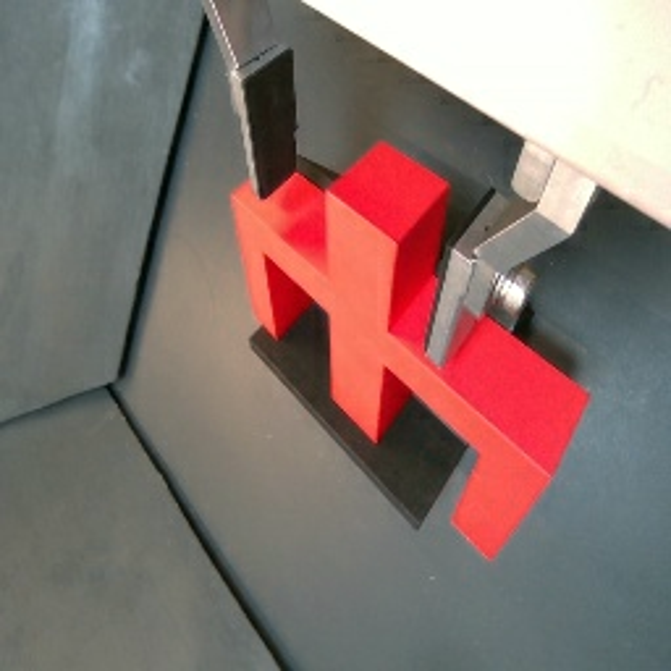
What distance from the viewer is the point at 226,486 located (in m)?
0.309

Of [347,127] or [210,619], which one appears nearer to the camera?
[347,127]

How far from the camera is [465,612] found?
214mm

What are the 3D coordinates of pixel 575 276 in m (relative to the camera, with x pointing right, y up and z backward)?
(0.110, 0.019, -0.180)

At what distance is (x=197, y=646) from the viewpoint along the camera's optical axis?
28.7cm

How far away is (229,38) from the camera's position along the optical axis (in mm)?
131

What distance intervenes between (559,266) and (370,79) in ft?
0.412

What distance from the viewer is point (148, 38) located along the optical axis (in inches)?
11.36

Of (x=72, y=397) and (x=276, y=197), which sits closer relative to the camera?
(x=276, y=197)

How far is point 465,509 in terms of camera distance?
171 millimetres

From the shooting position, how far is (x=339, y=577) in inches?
10.09

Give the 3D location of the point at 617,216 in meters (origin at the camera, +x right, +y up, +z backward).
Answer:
(0.122, 0.038, -0.171)

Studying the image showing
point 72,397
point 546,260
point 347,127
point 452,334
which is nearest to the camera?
point 452,334

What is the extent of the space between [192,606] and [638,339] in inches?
11.89

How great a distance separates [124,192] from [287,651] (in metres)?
0.284

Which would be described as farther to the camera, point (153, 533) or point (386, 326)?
point (153, 533)

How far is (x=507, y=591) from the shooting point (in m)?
0.202

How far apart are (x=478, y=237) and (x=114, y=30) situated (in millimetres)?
294

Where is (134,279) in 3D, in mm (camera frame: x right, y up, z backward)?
(-162, 35, -342)

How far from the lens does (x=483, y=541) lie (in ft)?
0.565

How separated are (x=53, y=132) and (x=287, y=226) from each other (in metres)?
0.235

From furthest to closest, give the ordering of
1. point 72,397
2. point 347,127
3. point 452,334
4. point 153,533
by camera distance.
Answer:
1. point 72,397
2. point 153,533
3. point 347,127
4. point 452,334

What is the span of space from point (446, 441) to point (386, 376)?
0.054 metres
